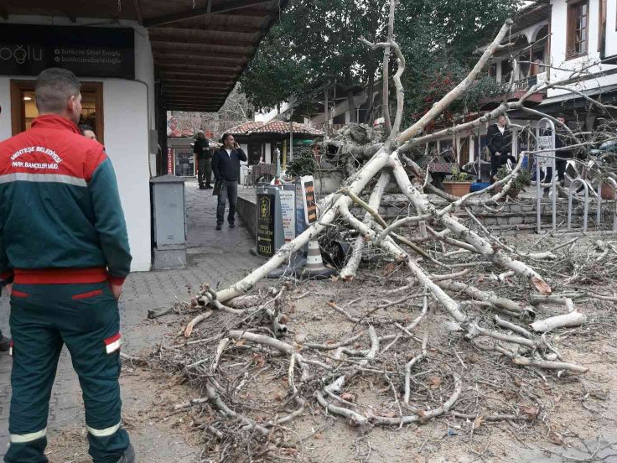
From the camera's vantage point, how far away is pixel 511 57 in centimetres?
788

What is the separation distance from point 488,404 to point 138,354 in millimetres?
2655

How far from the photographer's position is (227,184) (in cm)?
1169

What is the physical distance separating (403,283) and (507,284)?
1040 mm

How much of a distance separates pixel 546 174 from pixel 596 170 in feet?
13.3

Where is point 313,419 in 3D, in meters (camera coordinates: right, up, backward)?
(0.03, -1.12, -3.51)

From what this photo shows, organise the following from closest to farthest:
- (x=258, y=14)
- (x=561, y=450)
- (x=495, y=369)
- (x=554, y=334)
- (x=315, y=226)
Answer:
1. (x=561, y=450)
2. (x=495, y=369)
3. (x=554, y=334)
4. (x=315, y=226)
5. (x=258, y=14)

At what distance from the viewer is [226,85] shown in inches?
558

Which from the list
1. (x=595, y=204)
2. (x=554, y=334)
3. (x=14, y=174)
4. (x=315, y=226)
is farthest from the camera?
(x=595, y=204)

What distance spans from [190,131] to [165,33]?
43.8 metres

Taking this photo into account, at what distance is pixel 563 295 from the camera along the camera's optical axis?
5.44 m

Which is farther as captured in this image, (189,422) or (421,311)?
(421,311)

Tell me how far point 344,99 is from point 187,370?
87.4 ft

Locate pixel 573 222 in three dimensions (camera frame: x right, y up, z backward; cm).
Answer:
(457, 15, -1021)

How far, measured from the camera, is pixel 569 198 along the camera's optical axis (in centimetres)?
957

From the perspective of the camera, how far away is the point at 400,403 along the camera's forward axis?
11.8 ft

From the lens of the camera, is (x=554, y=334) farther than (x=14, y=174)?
Yes

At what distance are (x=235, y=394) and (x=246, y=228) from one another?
873cm

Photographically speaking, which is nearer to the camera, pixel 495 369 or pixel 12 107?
pixel 495 369

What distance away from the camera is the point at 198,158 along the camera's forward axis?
71.9 ft

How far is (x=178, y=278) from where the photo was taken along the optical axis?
7.52 m

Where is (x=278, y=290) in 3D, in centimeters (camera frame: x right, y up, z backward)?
(-26, -52, -513)

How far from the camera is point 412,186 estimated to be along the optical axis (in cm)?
675
